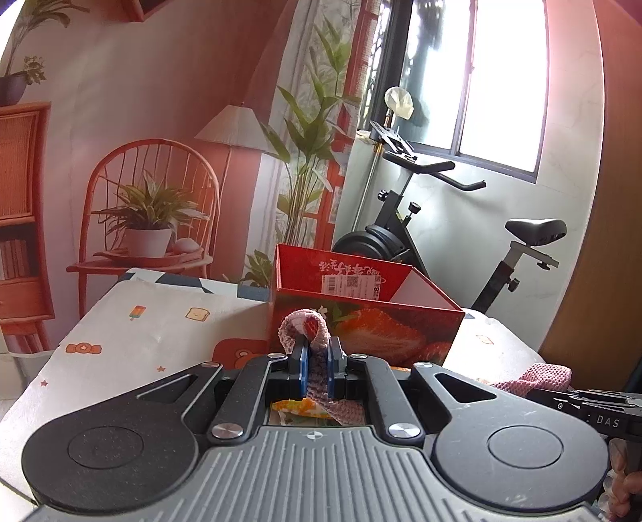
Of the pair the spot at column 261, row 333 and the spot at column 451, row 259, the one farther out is the spot at column 451, row 259.
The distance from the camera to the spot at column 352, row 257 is 63.1 centimeters.
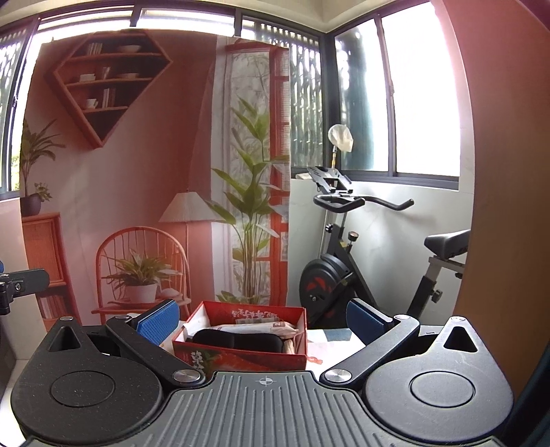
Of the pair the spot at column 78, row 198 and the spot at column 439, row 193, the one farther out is the spot at column 439, row 193.
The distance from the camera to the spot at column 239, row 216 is 114.3 centimeters.
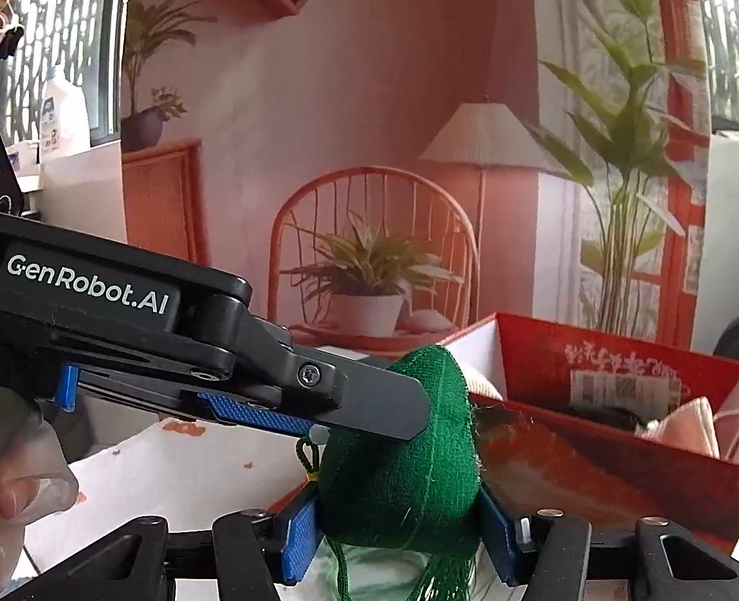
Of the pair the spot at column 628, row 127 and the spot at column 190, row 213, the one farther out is the spot at column 190, row 213.
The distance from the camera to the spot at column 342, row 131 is 88.4 centimeters.
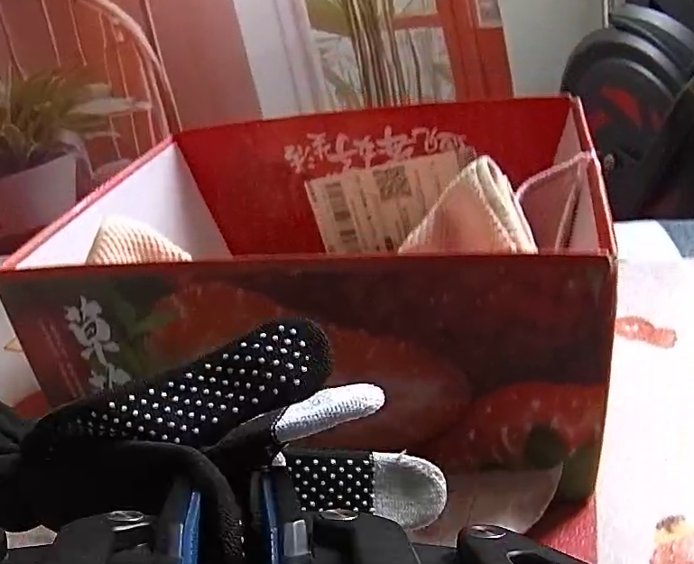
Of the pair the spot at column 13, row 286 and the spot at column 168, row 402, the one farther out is the spot at column 13, row 286.
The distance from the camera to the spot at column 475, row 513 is 26.3 centimeters.
